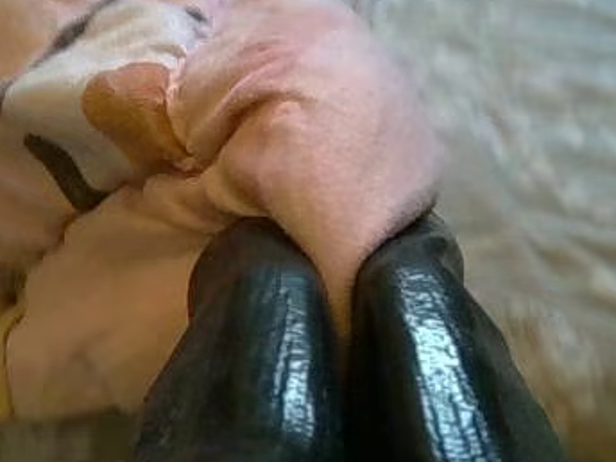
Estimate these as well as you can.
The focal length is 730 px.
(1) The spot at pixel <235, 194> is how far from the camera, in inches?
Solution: Depth: 3.5 inches.
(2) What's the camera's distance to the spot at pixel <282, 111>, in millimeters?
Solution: It's 87 millimeters away.
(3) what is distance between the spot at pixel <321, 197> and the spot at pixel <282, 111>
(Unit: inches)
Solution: About 0.6 inches apart.
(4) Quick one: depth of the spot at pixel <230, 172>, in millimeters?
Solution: That's 89 millimeters.
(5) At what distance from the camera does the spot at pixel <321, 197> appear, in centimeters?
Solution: Depth: 7.8 centimeters.
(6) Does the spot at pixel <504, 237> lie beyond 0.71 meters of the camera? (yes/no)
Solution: no
